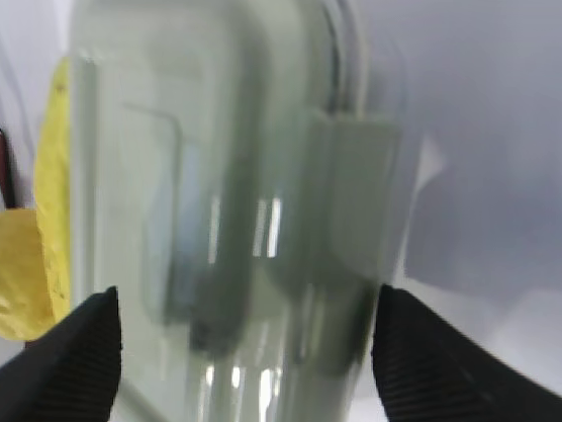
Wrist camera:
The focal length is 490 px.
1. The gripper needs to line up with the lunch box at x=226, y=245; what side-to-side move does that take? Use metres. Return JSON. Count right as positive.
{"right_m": -0.004}
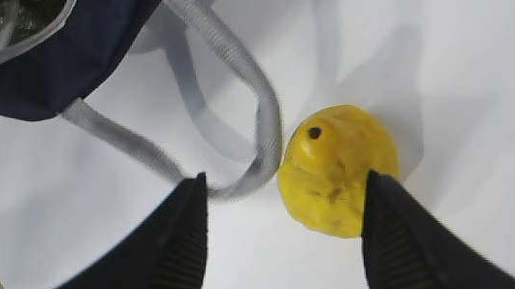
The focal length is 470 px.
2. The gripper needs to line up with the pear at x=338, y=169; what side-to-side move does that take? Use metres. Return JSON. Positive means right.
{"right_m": 0.031}
